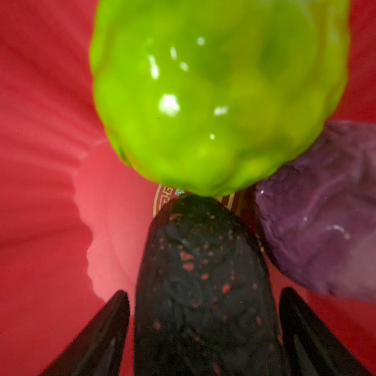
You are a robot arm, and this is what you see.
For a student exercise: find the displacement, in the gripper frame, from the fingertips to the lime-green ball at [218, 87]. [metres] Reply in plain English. Travel 0.004 m right, 0.083 m up and 0.021 m back.
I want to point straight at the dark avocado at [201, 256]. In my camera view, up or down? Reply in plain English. Move up in the image.
